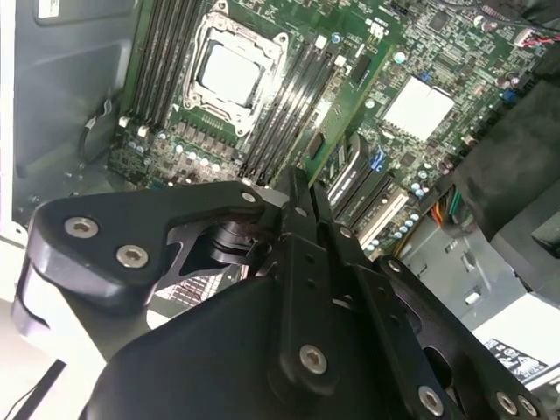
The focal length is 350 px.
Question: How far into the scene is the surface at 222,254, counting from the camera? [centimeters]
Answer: around 11.2 centimeters

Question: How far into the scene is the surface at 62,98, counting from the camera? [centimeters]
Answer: around 25.5 centimeters

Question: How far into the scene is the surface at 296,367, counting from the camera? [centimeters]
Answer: around 6.2 centimeters

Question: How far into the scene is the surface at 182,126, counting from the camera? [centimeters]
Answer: around 34.2 centimeters

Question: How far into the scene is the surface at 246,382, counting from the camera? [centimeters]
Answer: around 6.3 centimeters

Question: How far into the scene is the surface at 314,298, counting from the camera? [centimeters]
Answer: around 8.1 centimeters

